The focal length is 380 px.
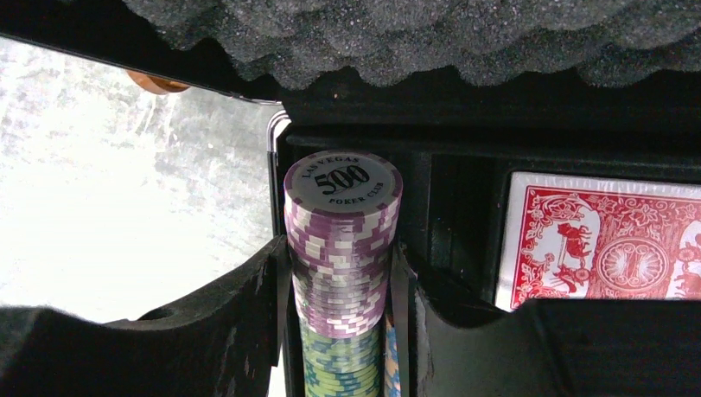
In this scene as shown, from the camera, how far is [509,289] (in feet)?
0.513

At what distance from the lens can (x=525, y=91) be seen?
0.392ft

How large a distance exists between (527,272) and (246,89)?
13.3 centimetres

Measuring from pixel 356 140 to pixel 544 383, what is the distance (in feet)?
0.385

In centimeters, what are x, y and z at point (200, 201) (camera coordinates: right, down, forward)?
(-9.5, 0.2, 23.8)

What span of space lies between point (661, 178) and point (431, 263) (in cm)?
9.6

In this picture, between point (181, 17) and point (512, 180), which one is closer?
point (181, 17)

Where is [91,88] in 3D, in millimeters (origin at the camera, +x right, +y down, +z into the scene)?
(-170, -72, 246)

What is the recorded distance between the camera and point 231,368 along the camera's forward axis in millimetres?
80

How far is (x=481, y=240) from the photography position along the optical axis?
16.0 cm

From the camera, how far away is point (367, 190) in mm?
123

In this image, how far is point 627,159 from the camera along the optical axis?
0.114m

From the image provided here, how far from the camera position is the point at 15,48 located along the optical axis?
0.857 ft

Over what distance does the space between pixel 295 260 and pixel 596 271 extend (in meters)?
0.116

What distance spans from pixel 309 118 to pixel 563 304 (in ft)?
0.432

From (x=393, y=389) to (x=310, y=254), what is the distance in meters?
0.088

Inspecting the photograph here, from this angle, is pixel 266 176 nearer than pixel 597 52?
No

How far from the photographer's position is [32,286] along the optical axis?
1.107 ft

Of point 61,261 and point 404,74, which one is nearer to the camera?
point 404,74

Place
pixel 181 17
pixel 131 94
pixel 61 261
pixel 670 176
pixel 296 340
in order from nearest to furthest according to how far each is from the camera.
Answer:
pixel 181 17 → pixel 670 176 → pixel 296 340 → pixel 131 94 → pixel 61 261

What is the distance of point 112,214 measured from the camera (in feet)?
0.893

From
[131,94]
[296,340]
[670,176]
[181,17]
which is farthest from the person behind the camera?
[131,94]

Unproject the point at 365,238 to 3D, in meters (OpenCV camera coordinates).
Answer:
(0.005, 0.013, 0.121)
